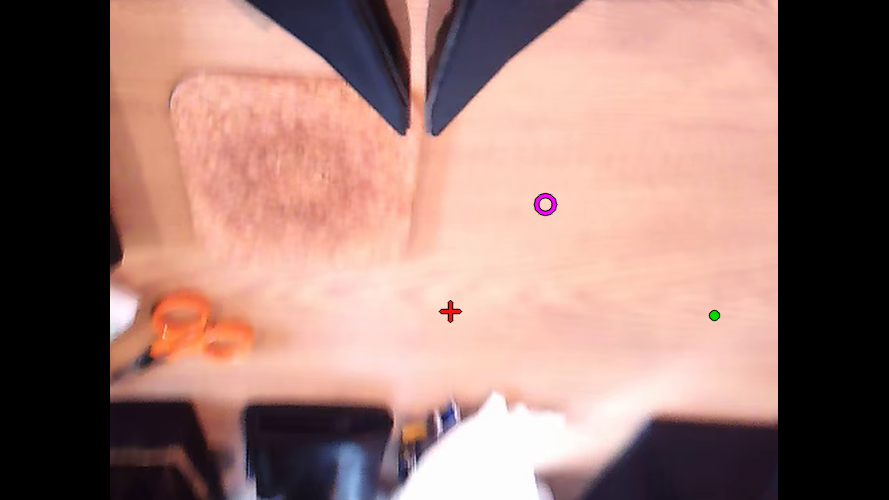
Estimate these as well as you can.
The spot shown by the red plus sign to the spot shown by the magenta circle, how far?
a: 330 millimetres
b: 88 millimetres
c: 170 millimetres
b: 88 millimetres
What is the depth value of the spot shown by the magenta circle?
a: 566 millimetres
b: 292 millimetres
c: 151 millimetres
b: 292 millimetres
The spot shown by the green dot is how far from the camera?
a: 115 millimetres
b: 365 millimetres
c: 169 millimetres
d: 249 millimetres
b: 365 millimetres
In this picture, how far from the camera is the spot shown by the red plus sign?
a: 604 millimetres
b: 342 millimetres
b: 342 millimetres
